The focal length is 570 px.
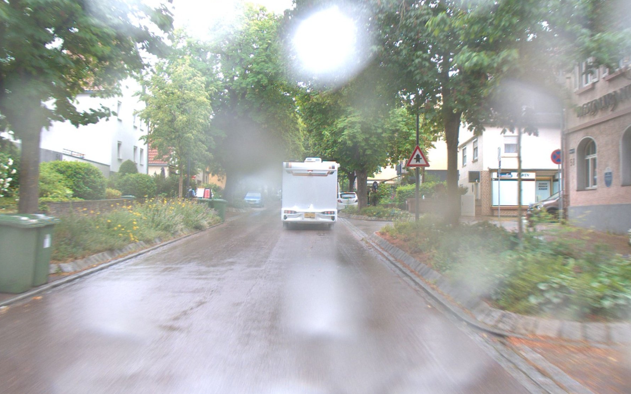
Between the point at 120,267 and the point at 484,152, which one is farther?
the point at 484,152

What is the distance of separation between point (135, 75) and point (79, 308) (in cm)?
705

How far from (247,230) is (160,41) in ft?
37.8

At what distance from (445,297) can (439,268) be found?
187cm

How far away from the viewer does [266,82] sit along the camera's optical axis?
3469 cm

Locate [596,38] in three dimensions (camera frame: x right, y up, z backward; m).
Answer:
(4.65, 2.50, -9.32)

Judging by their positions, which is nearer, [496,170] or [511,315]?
[511,315]

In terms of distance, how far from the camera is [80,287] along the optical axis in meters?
9.23

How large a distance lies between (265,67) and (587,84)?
20.0 meters

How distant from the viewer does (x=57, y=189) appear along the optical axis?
2201cm

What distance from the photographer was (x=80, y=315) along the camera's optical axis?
23.2 feet

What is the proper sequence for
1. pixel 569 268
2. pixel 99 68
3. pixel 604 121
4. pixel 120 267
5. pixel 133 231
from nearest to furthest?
pixel 569 268 → pixel 120 267 → pixel 99 68 → pixel 133 231 → pixel 604 121

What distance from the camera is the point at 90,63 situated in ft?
46.5

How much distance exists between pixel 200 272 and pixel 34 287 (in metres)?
2.94

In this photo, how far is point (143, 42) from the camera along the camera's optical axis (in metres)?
12.0

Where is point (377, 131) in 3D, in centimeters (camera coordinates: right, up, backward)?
(330, 330, -3000)

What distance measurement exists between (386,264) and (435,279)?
2894 mm

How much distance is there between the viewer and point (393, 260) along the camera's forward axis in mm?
12875

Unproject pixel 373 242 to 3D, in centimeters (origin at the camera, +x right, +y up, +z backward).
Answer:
(177, -134, -1741)

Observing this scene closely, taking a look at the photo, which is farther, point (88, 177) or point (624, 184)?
point (88, 177)

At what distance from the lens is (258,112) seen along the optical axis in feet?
120

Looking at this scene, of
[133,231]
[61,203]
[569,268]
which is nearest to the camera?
[569,268]

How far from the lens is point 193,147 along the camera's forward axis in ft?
80.5
